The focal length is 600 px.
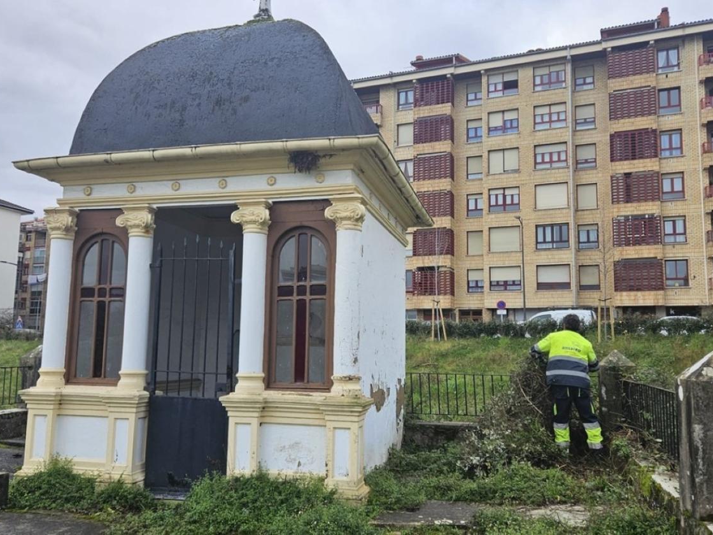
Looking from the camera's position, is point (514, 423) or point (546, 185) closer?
point (514, 423)

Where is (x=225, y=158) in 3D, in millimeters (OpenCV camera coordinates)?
(-1551, -1287, 7112)

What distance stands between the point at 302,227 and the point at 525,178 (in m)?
33.3

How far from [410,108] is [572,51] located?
35.5ft

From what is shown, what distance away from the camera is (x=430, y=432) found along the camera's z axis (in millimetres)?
9908

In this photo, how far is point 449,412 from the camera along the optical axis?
39.1 ft

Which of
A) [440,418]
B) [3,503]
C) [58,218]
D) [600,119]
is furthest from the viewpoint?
[600,119]

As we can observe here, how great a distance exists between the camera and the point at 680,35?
35059mm

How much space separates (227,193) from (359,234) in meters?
1.69

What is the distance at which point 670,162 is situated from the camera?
35.3 m

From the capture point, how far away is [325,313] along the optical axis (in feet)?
22.9

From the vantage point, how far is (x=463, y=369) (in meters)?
18.6

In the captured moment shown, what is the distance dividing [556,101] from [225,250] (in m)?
33.2

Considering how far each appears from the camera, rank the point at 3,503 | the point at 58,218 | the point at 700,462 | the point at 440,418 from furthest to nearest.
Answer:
1. the point at 440,418
2. the point at 58,218
3. the point at 3,503
4. the point at 700,462

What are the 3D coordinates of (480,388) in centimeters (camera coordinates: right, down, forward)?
(297, 291, 1431)

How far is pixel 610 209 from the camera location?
36071mm

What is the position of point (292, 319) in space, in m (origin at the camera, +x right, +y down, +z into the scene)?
(-0.75, 0.61, 7.04)

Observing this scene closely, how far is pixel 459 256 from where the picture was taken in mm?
39298

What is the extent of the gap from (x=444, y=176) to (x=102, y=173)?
3302 centimetres

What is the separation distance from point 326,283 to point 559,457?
3.70 m

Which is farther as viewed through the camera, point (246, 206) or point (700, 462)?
point (246, 206)

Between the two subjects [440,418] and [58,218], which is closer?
[58,218]

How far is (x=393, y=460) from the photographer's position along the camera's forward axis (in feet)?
27.6
